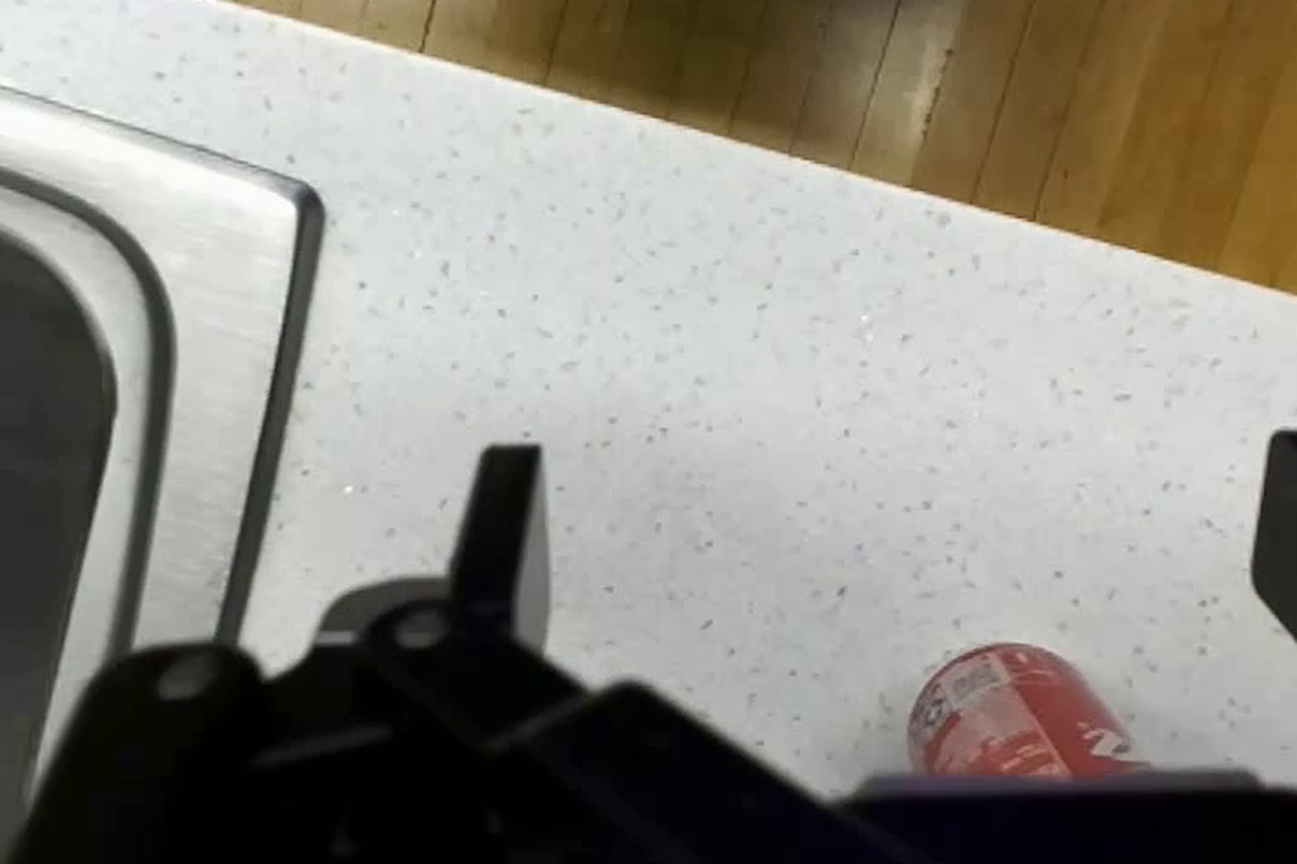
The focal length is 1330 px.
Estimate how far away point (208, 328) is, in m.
0.378
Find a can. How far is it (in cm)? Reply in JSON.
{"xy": [1014, 715], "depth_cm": 34.5}
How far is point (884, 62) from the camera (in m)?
1.272
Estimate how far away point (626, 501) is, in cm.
39.2
